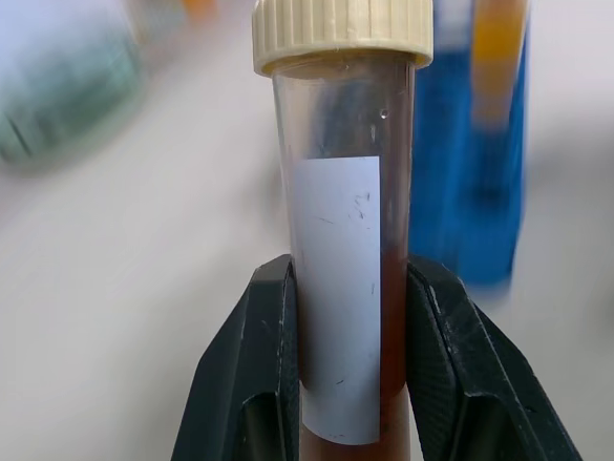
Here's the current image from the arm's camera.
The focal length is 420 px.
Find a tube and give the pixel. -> (341, 241)
